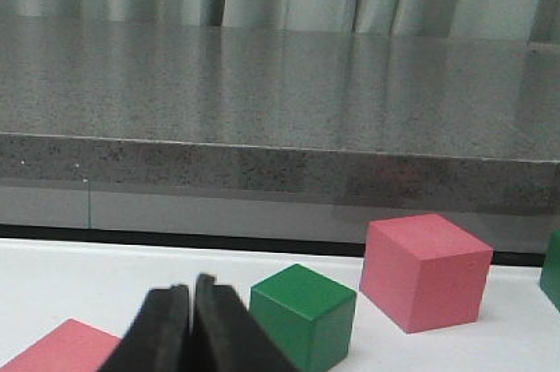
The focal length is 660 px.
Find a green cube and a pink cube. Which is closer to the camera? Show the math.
Green cube: pixel (303, 308), depth ≈ 39.5 cm
Pink cube: pixel (425, 270), depth ≈ 44.5 cm
Compare the depths: 39.5 < 44.5
Closer to the camera: green cube
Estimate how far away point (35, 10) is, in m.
1.128
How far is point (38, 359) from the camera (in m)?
0.325
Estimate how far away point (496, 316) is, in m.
0.487
